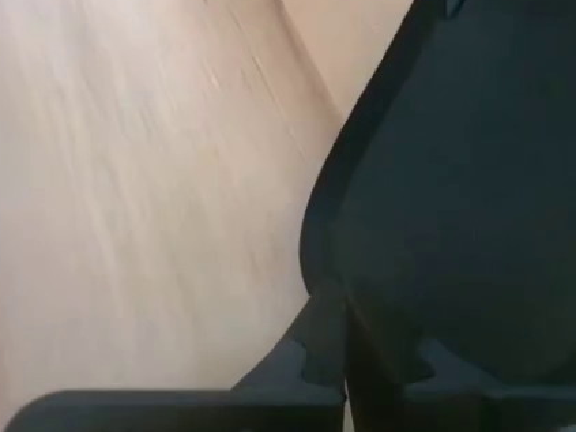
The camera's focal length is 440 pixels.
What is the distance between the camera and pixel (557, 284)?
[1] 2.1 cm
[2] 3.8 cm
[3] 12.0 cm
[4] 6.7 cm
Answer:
3
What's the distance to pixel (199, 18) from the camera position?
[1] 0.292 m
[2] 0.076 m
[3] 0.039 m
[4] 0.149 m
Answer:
4
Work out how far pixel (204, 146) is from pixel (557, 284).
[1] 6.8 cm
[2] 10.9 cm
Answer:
2
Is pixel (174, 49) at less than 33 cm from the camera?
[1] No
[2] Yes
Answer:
2
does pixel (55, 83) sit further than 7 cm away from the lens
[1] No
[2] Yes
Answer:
2
